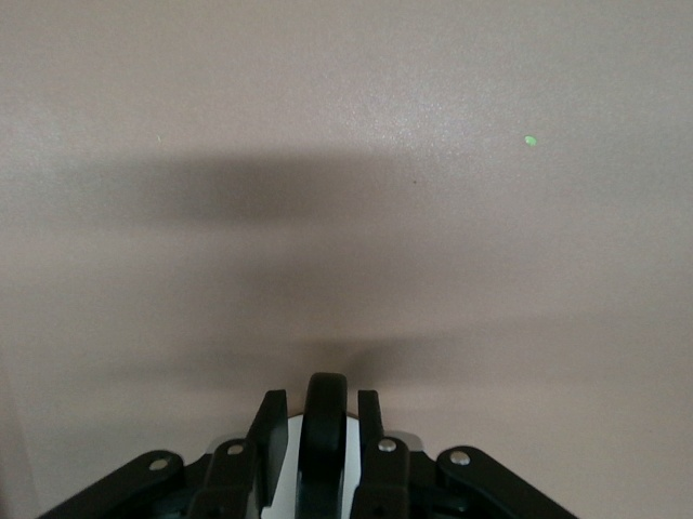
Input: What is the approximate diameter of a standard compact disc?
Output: Approximately 12 centimetres.
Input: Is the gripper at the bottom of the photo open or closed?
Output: The gripper is partly open, as its two jaws do not meet.
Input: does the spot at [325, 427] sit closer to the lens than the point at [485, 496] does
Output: No
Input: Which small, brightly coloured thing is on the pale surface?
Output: A small green speck is on the pale surface.
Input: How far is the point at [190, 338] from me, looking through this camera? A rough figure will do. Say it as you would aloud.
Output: One hundred ninety-two millimetres
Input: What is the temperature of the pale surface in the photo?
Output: The photo cannot show that.
